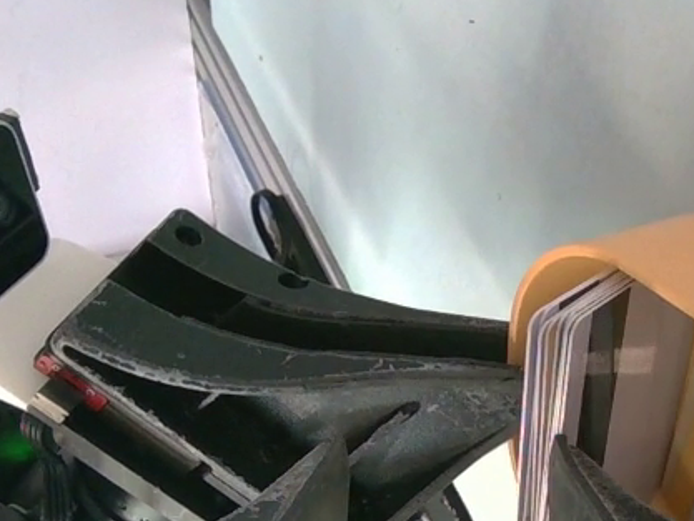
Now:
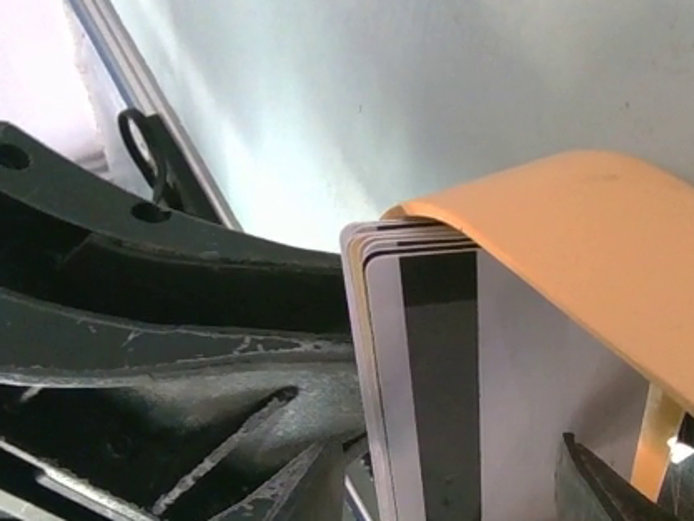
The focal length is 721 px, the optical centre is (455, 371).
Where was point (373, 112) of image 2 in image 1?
[509, 200]
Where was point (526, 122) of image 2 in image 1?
[660, 213]
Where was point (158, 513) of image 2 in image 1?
out of view
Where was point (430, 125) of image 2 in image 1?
[565, 213]
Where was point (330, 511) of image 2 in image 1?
on the gripper
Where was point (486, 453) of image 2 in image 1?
hidden
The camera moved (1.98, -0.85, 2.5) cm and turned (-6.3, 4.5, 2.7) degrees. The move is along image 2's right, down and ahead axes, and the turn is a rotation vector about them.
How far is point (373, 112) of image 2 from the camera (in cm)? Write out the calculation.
Same point in image 1: (509, 200)
Lens distortion: small
Corrected for the turn = (509, 200) rotated by (6.3, -4.5, -2.7) degrees = (443, 113)
Shift in x = 443 - 373 = 70 px
Pixels from centre = 443 - 455 = -12 px
Depth = (focal length * move right - pixels from centre * move ahead) / shift = (721 * 1.98 - (-12) * 2.5) / 70 = (1427.58 - (-30)) / 70 = 1457.58 / 70 = 20.8 cm
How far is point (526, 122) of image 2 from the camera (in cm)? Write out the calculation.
Same point in image 1: (660, 213)
Lens distortion: small
Corrected for the turn = (660, 213) rotated by (6.3, -4.5, -2.7) degrees = (596, 123)
Shift in x = 596 - 526 = 70 px
Pixels from centre = 596 - 455 = 141 px
Depth = (focal length * move right - pixels from centre * move ahead) / shift = (721 * 1.98 - 141 * 2.5) / 70 = (1427.58 - 352.5) / 70 = 1075.08 / 70 = 15.4 cm
